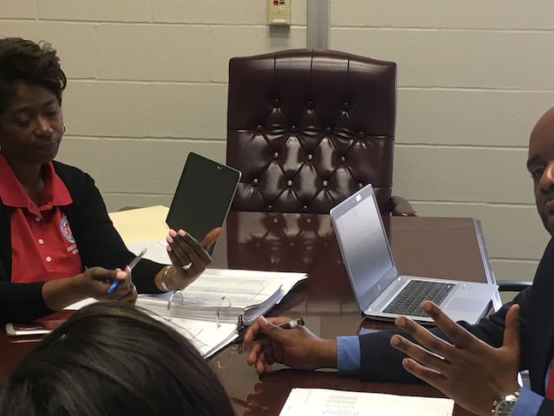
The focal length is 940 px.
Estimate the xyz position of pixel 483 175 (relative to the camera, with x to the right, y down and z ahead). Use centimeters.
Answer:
(80, -13, 359)

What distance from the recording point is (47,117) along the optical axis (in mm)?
2118

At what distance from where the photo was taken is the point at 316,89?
10.6ft

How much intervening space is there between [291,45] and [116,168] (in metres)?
0.83

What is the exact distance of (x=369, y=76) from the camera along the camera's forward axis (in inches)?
126

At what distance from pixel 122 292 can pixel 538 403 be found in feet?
2.94

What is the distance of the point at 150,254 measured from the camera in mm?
2349

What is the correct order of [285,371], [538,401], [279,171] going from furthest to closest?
[279,171] → [285,371] → [538,401]

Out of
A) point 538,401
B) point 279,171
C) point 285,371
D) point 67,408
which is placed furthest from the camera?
point 279,171

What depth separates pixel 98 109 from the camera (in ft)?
12.0

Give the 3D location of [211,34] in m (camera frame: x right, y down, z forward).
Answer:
(-0.24, -0.64, 3.56)

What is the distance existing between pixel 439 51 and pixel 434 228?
99cm

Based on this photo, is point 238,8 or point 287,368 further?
point 238,8

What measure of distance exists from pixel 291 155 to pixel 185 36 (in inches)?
27.2

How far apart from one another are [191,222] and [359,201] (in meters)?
0.36

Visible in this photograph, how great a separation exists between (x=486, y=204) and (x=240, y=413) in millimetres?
2368

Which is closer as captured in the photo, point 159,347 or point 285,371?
point 159,347

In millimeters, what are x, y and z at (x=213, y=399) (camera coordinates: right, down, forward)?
(-42, 125, 610)

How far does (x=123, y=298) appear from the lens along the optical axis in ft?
5.97

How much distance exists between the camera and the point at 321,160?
3.22 m

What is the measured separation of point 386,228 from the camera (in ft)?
9.16

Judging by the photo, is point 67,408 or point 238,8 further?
point 238,8

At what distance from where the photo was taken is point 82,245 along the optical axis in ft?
7.38
